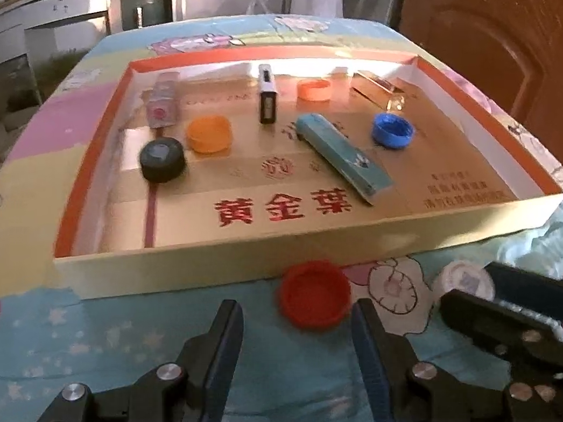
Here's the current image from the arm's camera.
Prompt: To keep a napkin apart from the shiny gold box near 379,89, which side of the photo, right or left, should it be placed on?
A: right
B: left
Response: B

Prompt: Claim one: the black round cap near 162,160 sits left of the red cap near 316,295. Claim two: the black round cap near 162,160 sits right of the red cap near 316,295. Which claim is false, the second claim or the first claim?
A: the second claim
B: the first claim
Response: A

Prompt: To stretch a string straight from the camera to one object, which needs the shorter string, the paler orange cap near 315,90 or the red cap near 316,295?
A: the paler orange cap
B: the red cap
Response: B

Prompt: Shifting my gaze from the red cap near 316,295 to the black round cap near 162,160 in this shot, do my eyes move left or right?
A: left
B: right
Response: A

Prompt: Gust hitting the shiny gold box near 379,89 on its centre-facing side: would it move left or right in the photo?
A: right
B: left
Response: A

